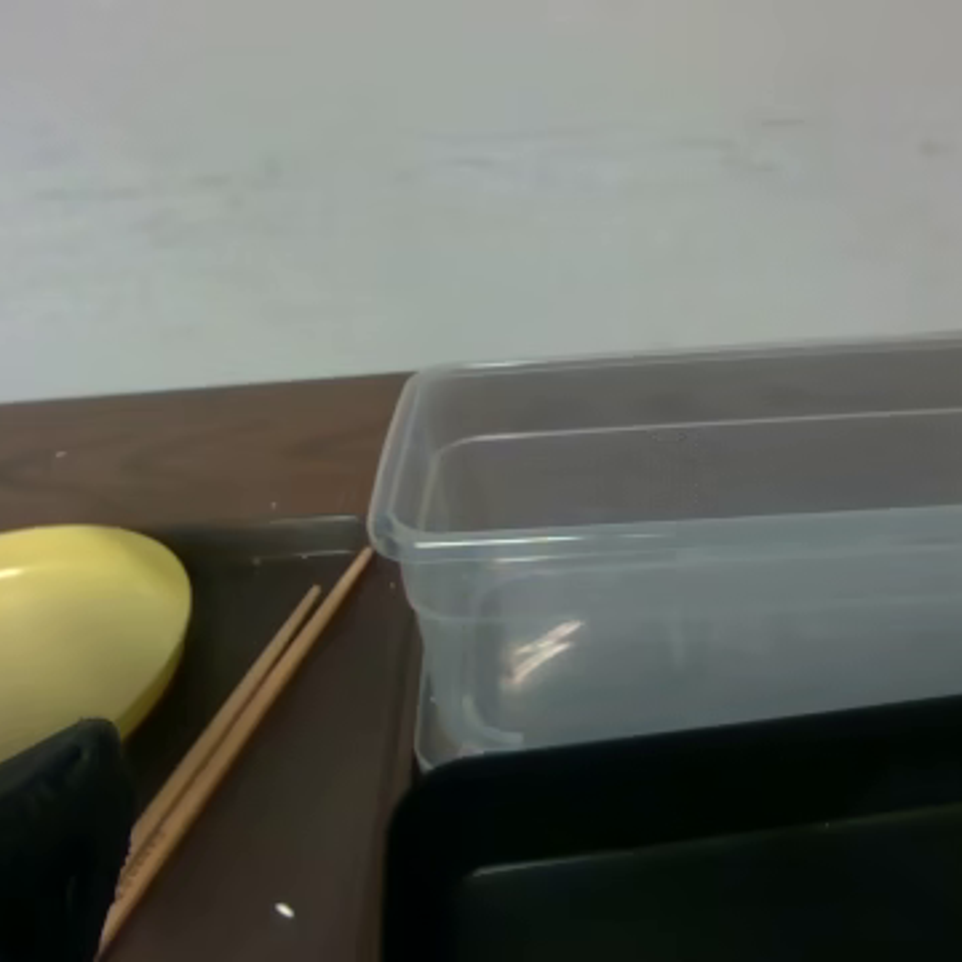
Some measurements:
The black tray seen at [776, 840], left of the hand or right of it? right
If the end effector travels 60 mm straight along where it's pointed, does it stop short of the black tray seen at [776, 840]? Yep
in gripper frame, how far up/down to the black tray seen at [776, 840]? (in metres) 0.141 down
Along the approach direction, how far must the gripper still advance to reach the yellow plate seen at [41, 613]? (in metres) 0.261
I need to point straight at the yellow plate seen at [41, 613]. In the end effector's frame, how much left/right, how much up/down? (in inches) 9.1 to the left / 5.9 down
